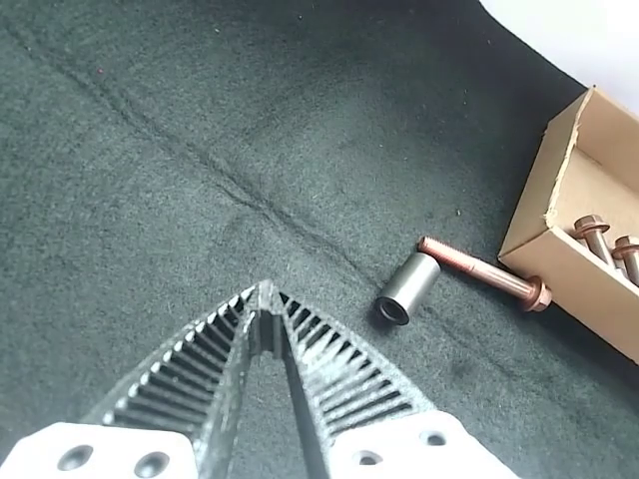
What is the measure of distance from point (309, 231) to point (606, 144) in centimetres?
23.6

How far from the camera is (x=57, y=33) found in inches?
8.80

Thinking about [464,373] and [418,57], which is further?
[418,57]

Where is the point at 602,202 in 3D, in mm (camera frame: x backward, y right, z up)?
(-300, 188, 26)

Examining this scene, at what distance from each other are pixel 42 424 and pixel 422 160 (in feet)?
0.728

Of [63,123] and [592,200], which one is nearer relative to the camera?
[63,123]

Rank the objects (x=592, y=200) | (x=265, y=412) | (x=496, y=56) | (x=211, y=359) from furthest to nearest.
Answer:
1. (x=496, y=56)
2. (x=592, y=200)
3. (x=265, y=412)
4. (x=211, y=359)

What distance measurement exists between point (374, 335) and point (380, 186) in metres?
0.085

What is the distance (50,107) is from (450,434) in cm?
21.2

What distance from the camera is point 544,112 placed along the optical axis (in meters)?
0.334

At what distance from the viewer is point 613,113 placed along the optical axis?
1.005 ft

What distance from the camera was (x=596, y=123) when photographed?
315 millimetres

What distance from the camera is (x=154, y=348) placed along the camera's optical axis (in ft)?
0.560

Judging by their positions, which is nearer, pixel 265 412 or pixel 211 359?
pixel 211 359

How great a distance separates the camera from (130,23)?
0.796ft

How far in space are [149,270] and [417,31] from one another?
0.853ft

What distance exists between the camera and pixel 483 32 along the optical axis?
0.358 metres

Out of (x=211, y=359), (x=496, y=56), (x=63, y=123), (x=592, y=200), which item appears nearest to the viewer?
(x=211, y=359)

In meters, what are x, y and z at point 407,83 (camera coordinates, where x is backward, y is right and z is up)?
(-0.297, 0.058, 0.103)

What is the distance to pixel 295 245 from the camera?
21.2 cm

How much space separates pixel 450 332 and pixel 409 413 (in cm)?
14.2

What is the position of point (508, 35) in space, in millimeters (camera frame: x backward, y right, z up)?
(-368, 154, 167)

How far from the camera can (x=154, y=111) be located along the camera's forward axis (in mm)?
221
